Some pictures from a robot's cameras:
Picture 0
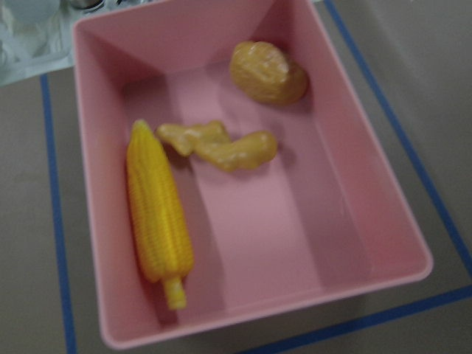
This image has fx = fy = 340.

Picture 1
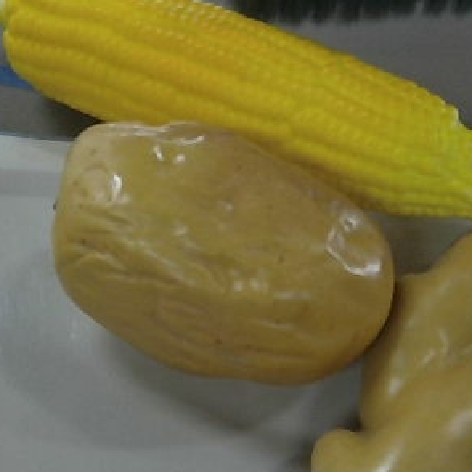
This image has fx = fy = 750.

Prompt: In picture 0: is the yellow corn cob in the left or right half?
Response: left

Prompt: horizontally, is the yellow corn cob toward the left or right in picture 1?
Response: left

